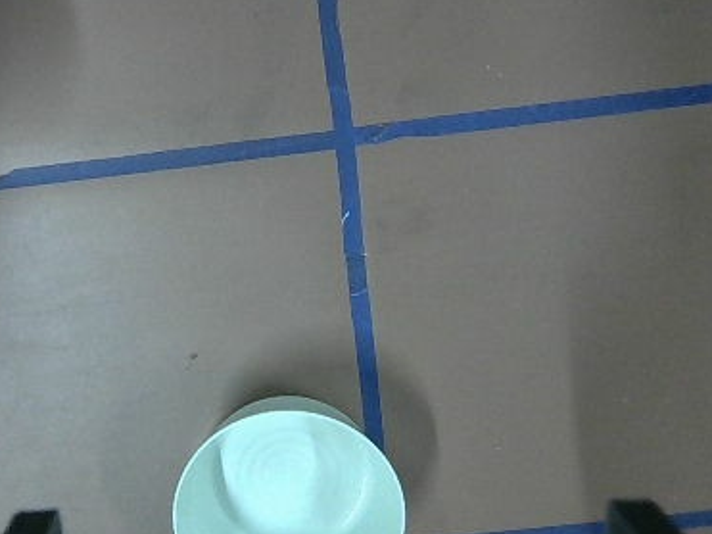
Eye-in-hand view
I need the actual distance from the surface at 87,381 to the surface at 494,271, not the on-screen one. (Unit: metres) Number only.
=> 0.230
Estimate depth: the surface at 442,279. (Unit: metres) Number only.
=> 0.486
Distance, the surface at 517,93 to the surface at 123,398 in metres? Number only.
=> 0.267
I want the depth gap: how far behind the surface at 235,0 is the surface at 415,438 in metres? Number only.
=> 0.073
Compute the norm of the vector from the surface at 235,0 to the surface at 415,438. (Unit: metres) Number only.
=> 0.257
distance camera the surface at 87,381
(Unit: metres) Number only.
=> 0.487
